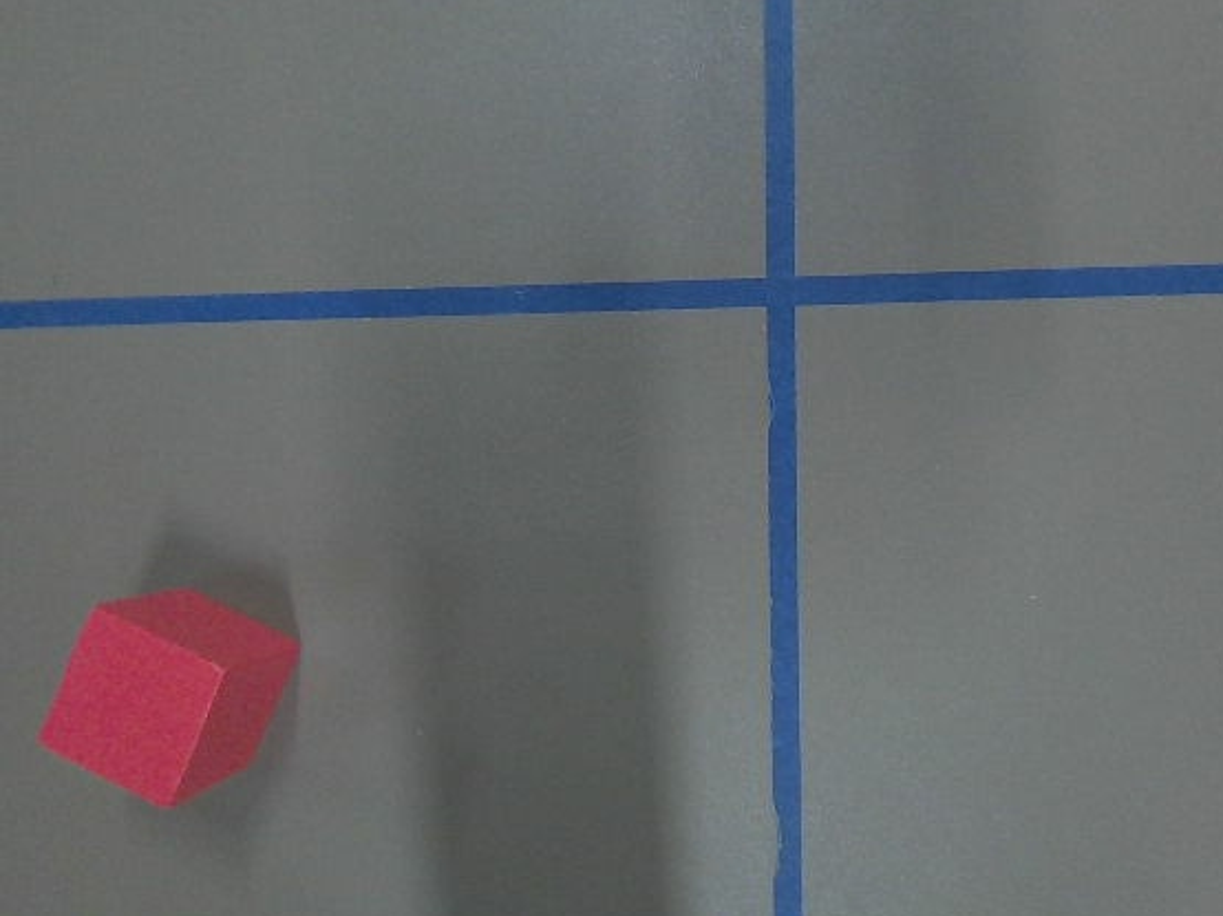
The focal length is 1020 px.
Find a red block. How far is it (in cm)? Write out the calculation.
Position in the image: (173, 680)
Edges: (123, 785), (213, 600)
Size in pixels = sqrt((213 - 123)**2 + (785 - 600)**2) = 206 px
Physical size ~ 6.8 cm
Depth = focal length * physical size / size in pixels = 1020 * 6.8 / 206 = 33.7 cm
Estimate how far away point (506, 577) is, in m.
0.368
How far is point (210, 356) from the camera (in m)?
0.373
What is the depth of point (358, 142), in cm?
36.7
